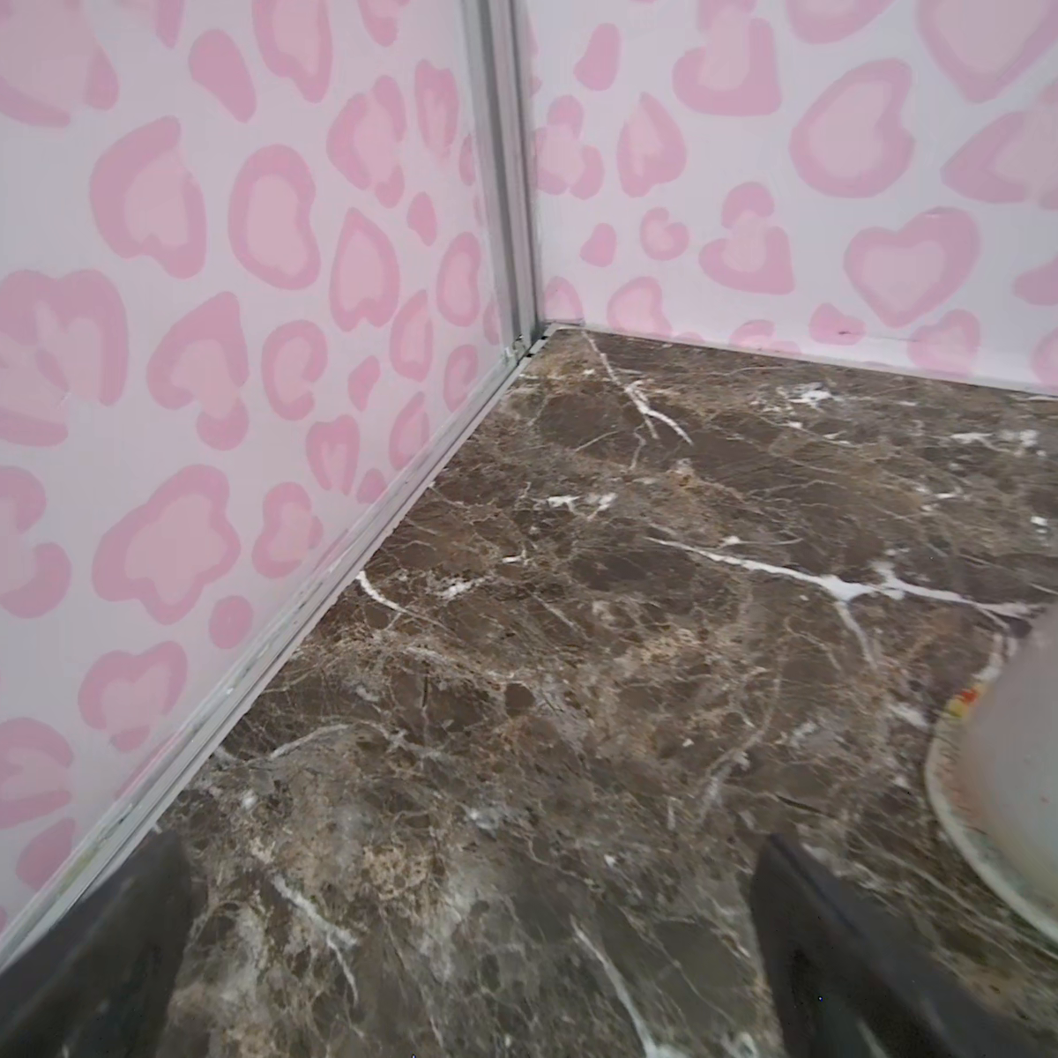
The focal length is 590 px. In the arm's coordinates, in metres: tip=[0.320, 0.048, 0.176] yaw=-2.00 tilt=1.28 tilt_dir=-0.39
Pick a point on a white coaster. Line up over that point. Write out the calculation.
White coaster: at (960, 805)
Where the gripper would land: (532, 1050)
Error right in the image ≈ 0.174 m
Error up in the image ≈ 0.063 m
Image right, in the arm's axes = (cos(yaw), sin(yaw)) = (cos(-2.00), sin(-2.00)) = (-0.416, -0.909)
Image up, in the arm's axes = (-sin(yaw), cos(yaw)) = (0.909, -0.416)
Move = error right × image right + error up × image up = 0.174 × (-0.416, -0.909) + 0.063 × (0.909, -0.416) = (-0.015, -0.184) m
New position = tip + move = (0.320, 0.048) + (-0.015, -0.184) = (0.305, -0.136) m
Distance to move = √((-0.015)² + (-0.184)²) = 0.185 m
Lined up before the move (within 0.02 m)? 0.185 ≥ 0.02, so no
